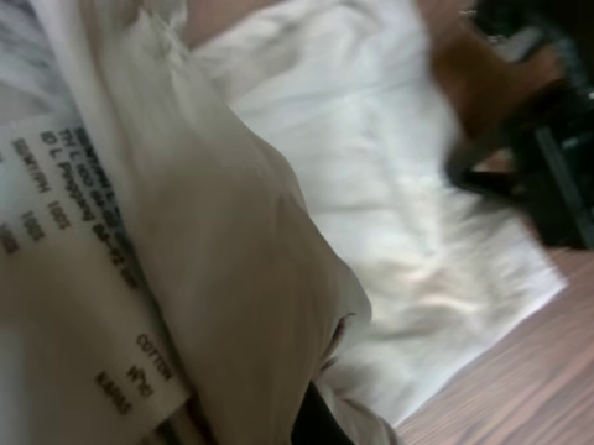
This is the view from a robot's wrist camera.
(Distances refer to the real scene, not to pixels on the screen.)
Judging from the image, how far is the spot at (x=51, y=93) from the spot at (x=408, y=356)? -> ~11.9 inches
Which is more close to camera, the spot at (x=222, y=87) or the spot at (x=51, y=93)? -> the spot at (x=51, y=93)
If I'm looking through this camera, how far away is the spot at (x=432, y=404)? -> ~12.2 inches
